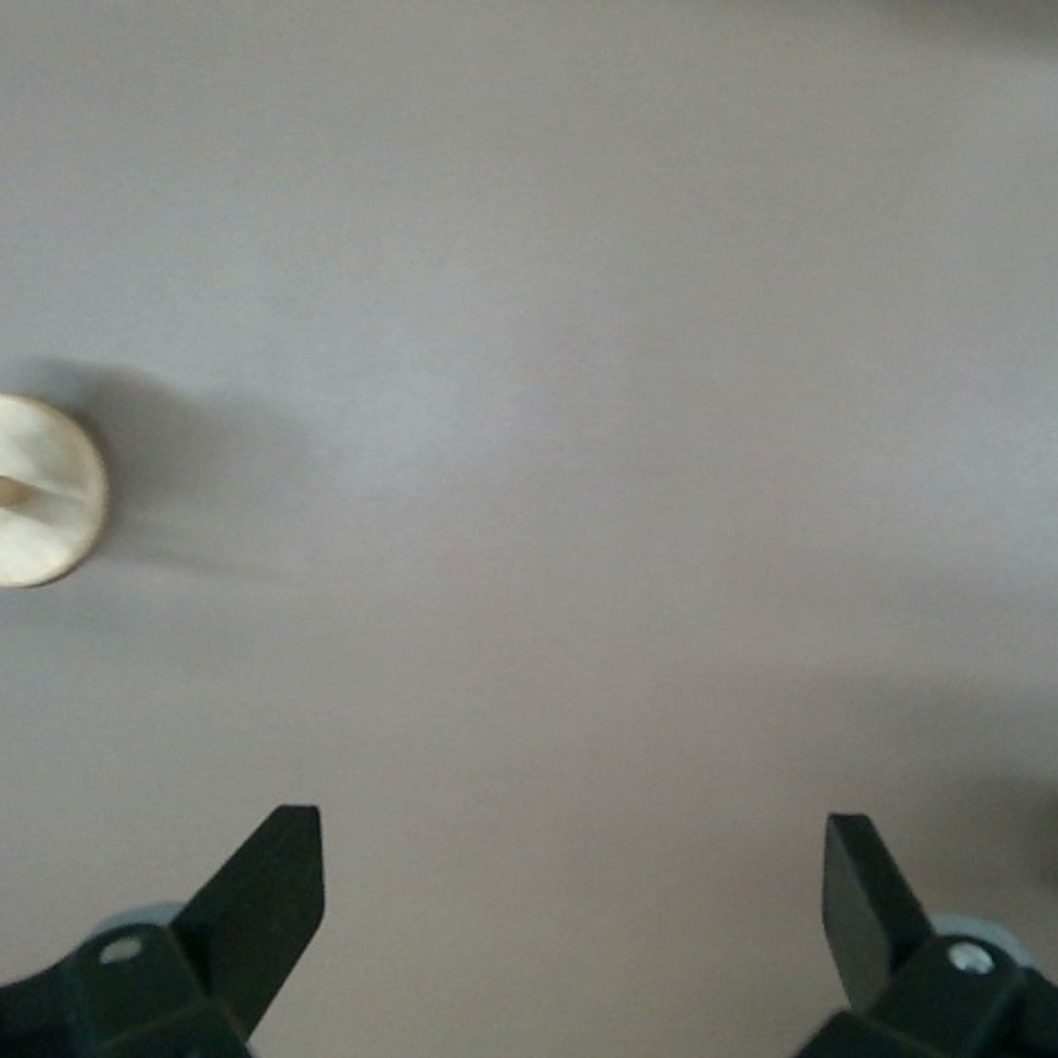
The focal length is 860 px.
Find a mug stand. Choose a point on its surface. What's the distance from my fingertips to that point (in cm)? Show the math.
Where the fingertips would meet: at (574, 861), depth ~ 16.4 cm
Mug stand: at (12, 512), depth ~ 57.5 cm
Ahead = object depth - fingertip depth = 57.5 - 16.4 = 41.1 cm
Right of the fingertips ~ -40.8 cm
Down from the fingertips ~ -8.0 cm
Straight-line distance = sqrt(ahead**2 + right**2 + down**2) = sqrt(41.1**2 + (-40.8)**2 + (-8.0)**2) = 58.5 cm
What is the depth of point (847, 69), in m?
0.550
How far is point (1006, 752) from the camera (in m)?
0.578
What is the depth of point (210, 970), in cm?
11.4
